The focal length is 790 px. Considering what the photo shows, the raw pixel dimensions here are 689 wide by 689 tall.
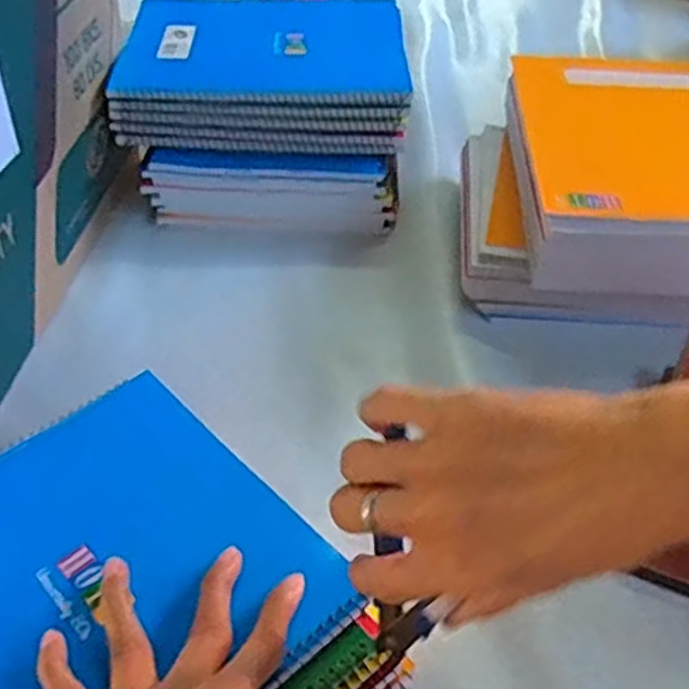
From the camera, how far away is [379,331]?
24.43 inches

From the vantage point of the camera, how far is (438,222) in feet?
2.388

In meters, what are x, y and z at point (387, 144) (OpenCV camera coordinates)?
(0.037, -0.172, 0.681)

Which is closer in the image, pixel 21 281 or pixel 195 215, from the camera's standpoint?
pixel 21 281

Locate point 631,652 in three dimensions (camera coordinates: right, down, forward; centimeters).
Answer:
(15.4, 16.5, 42.6)

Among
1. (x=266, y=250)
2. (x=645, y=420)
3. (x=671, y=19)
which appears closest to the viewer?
(x=645, y=420)

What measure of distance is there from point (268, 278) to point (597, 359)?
27.0 centimetres

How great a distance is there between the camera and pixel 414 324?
62.7cm

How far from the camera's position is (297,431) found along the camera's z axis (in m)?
0.553

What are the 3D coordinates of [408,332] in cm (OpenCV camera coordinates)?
(5.0, -0.9, 61.9)

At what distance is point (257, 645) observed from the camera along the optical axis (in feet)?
1.113

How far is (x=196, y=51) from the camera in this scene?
28.38 inches

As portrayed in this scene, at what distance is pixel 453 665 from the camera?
421mm

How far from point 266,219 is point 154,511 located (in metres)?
0.349

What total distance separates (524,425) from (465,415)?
0.074 ft

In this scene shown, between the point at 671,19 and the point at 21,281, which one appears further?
the point at 671,19

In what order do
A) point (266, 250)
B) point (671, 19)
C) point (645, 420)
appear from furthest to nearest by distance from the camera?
point (671, 19), point (266, 250), point (645, 420)

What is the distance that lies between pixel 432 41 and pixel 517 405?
883 millimetres

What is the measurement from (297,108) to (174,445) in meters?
0.336

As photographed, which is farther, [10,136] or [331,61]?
[331,61]

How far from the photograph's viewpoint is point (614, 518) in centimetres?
27.1

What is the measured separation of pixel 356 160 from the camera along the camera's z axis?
692mm

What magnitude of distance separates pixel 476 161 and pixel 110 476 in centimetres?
43.8
